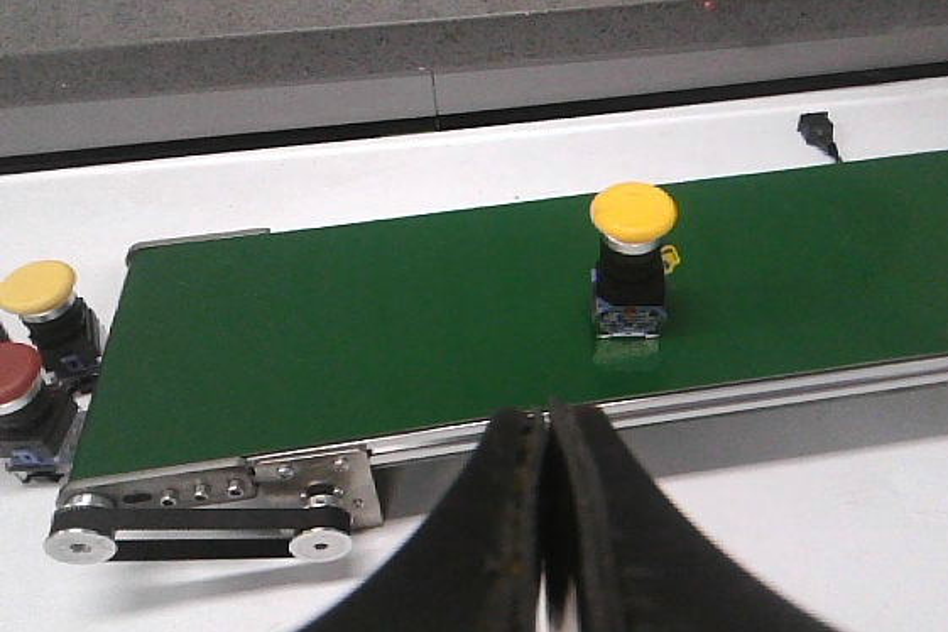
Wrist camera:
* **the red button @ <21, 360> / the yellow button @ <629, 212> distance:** 11.9 in
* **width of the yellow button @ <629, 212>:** 1.5 in
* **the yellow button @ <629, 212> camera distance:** 14.8 in
